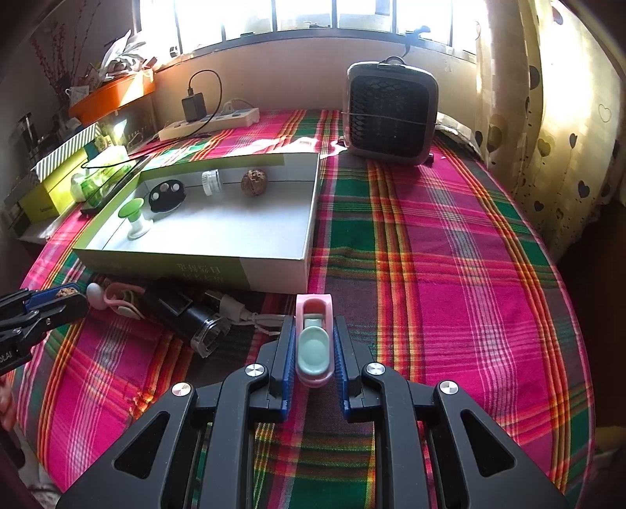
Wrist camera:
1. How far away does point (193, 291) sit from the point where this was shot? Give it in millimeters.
I'd say 162 mm.
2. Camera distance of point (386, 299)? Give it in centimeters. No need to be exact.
Looks like 16 cm.
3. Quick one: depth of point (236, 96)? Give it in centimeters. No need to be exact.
About 50 cm from the camera.
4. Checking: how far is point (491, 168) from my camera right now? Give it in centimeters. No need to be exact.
Roughly 31 cm.
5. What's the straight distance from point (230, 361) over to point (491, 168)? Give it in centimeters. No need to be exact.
I'd say 47 cm.
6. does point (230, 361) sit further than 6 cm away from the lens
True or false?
True
